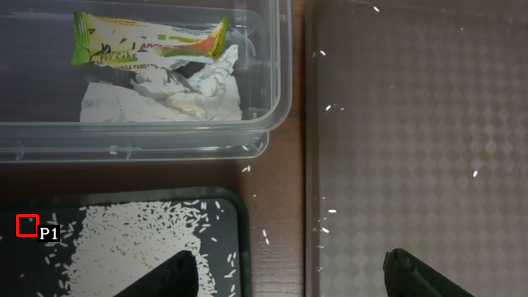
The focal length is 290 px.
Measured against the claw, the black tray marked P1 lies left.
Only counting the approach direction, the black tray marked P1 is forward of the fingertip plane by 0.11 m.
